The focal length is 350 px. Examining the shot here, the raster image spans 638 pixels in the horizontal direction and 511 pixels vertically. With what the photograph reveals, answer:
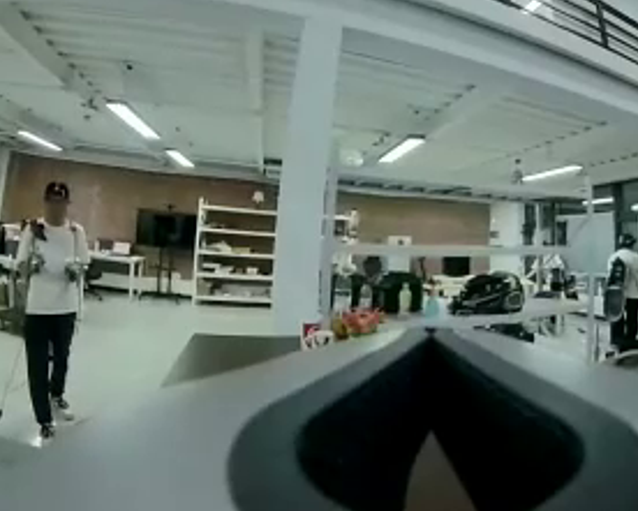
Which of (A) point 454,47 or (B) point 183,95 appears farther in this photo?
(B) point 183,95

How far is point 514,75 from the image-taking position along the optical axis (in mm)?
1729

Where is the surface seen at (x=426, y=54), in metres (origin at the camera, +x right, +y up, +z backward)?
(0.567, 1.136, -1.686)

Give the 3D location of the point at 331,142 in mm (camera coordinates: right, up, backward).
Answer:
(46, 542, -1644)

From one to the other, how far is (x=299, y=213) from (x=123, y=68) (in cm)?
257.7

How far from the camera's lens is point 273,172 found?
5992 millimetres

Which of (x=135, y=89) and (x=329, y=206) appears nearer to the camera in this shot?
(x=329, y=206)

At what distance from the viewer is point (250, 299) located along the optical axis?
241.26 inches

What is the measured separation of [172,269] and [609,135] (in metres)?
6.857

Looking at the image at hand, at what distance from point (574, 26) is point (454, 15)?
5.017ft

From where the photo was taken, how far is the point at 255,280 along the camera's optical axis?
6157 millimetres

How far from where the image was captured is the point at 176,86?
3.229 meters

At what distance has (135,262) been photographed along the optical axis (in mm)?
6004

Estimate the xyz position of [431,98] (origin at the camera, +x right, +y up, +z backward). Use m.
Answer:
(0.972, 1.415, -2.814)

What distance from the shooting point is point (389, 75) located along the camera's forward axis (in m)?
2.482

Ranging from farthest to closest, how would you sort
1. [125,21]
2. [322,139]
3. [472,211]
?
[472,211] > [125,21] > [322,139]

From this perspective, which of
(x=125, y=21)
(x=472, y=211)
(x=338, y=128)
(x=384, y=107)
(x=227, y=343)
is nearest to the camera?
(x=227, y=343)

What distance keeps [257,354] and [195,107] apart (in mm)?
3380

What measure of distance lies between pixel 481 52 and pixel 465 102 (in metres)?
1.056

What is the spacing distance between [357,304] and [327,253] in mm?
336

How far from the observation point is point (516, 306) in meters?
1.890

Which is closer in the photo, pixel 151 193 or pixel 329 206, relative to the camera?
pixel 329 206

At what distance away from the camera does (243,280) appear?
6199 millimetres
